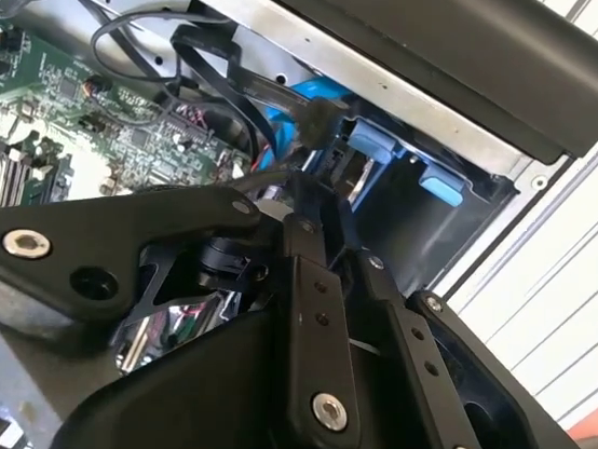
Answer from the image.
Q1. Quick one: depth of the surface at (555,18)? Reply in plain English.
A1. Maybe 0.128 metres.

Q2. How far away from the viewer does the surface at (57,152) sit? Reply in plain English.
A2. I'd say 0.327 metres.

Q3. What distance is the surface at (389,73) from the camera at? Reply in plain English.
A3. It's roughly 0.133 metres from the lens.

